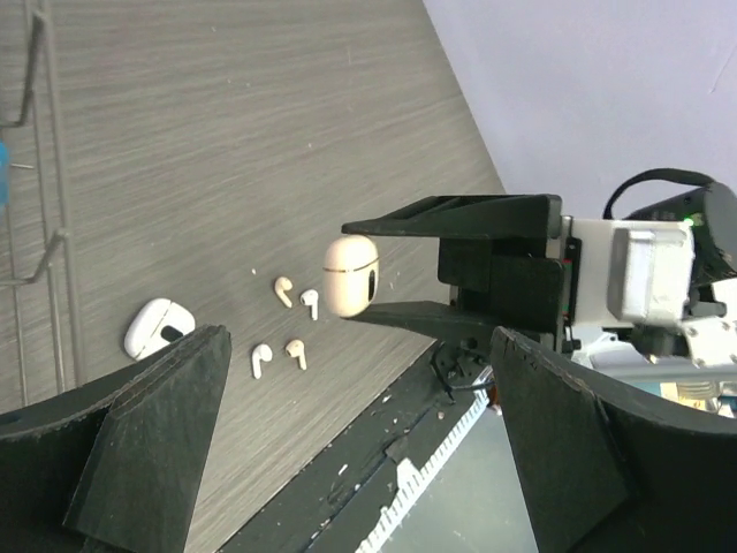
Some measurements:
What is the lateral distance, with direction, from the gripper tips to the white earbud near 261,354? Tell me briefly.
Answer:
Best guess: 96 mm to the left.
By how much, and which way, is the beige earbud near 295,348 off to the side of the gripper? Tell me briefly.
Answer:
69 mm to the left, approximately.
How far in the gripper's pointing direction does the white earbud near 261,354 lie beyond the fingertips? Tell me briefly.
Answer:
Looks like 135 mm.
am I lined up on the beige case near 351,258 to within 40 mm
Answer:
No.
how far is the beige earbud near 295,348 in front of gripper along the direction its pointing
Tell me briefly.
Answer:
Close to 152 mm.
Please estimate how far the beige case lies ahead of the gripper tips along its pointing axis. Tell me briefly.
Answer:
83 mm in the pointing direction.
